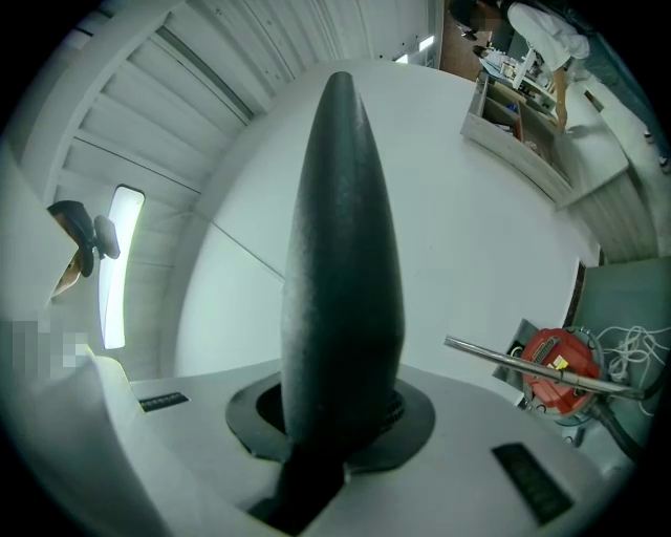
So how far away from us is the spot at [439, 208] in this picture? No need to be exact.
approximately 0.56 m
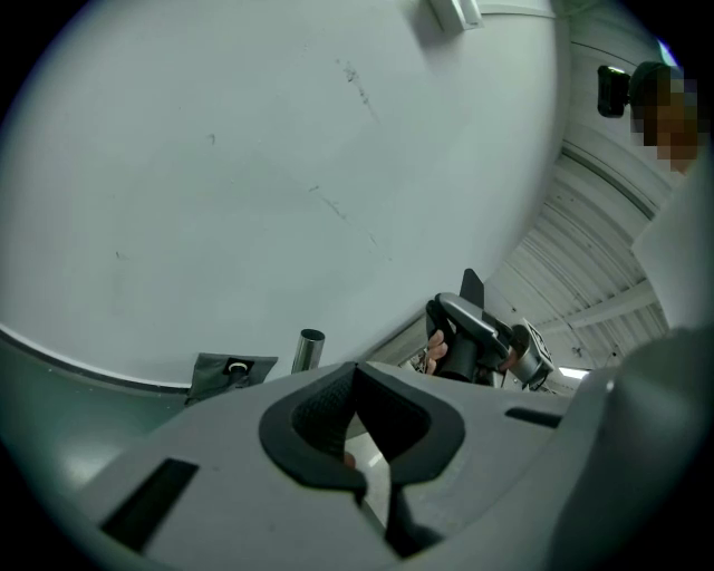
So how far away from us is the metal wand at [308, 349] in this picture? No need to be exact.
approximately 0.18 m
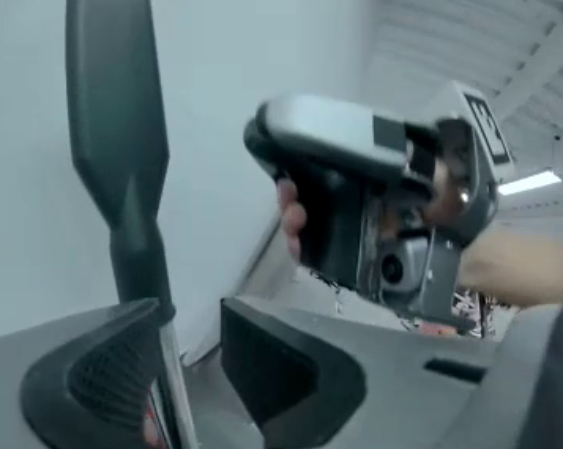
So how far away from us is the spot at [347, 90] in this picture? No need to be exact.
approximately 1.28 m
